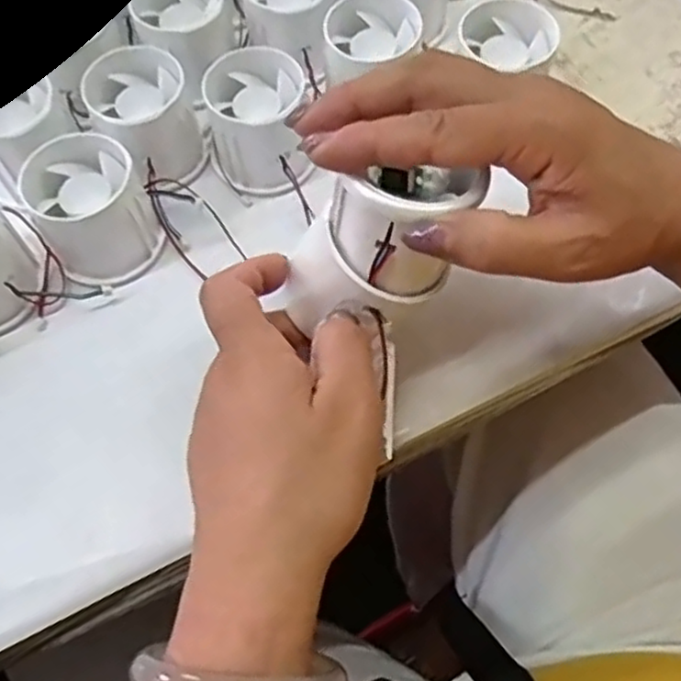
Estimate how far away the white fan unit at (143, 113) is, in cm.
36.2
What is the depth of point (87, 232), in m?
0.320
